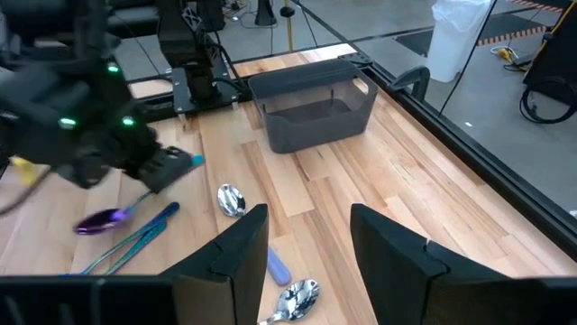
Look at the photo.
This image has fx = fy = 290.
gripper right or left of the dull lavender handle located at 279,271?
right
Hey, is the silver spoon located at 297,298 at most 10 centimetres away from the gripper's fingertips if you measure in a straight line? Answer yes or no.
no
